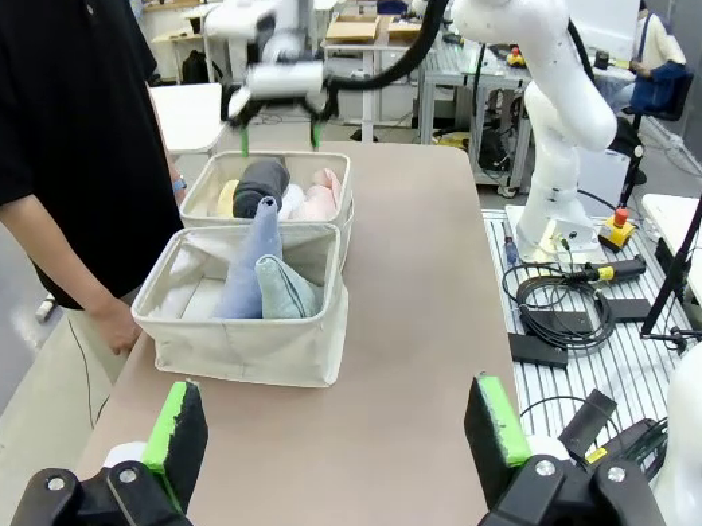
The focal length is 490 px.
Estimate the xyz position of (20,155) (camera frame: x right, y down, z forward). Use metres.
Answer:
(-0.486, -0.160, 0.591)

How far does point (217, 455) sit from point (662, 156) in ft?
13.32

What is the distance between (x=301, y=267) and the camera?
814 millimetres

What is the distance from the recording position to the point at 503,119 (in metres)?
2.93

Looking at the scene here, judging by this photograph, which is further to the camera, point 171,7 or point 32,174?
point 171,7

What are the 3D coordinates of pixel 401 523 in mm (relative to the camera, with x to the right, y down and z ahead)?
(64, 311, 523)

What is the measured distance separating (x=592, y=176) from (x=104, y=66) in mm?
2376

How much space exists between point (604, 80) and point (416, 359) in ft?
8.43

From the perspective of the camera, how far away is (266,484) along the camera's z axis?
56.1cm

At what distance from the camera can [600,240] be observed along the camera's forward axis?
3.851 ft

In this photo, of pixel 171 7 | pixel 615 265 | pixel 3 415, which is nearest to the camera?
pixel 615 265

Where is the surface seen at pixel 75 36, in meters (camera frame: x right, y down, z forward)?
(-0.419, -0.350, 0.608)

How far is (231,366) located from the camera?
677mm

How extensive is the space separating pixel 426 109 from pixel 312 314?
85.93 inches

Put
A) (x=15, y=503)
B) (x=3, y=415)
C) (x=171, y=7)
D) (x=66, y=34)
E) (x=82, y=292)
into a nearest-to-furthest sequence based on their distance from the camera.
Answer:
(x=66, y=34) < (x=82, y=292) < (x=15, y=503) < (x=3, y=415) < (x=171, y=7)

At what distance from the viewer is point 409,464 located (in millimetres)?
585

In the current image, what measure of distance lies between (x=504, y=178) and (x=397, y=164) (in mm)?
1872

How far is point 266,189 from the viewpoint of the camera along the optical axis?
31.16 inches

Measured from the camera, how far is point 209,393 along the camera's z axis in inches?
26.20

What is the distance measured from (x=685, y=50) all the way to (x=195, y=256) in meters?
4.29

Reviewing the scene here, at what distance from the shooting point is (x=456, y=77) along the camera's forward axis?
218.0 cm

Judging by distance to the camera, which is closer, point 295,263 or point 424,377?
point 424,377

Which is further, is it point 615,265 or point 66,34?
point 615,265
